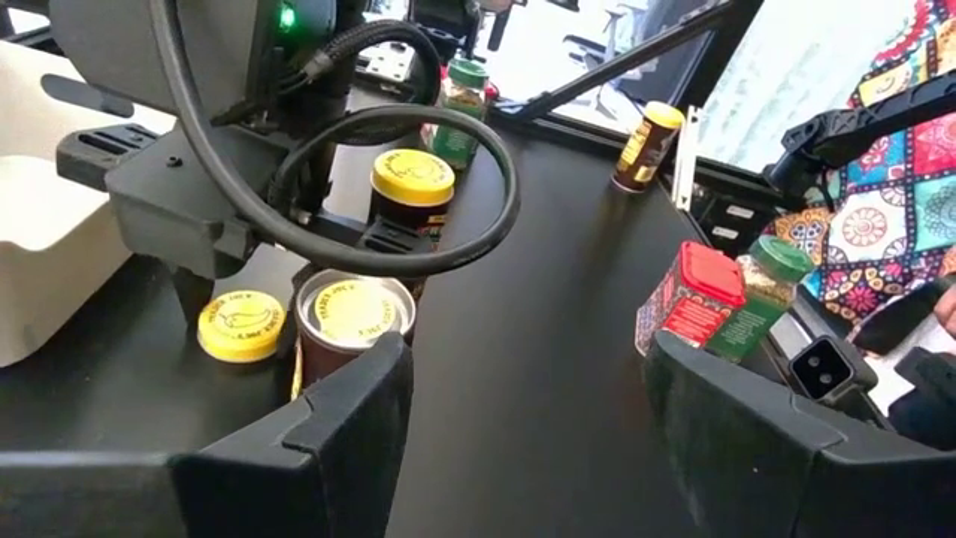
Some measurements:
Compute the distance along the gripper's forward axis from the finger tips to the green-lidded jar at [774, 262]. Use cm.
24 cm
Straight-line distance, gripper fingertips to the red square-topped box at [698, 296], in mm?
272 mm
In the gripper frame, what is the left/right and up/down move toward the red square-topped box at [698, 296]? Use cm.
14 cm right, 8 cm down
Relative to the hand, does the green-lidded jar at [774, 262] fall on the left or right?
Right
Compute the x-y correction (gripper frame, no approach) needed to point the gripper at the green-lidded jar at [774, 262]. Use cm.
20 cm right, 6 cm down
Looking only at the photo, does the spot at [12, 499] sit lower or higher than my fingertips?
Lower
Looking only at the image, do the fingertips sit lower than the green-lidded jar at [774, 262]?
Yes
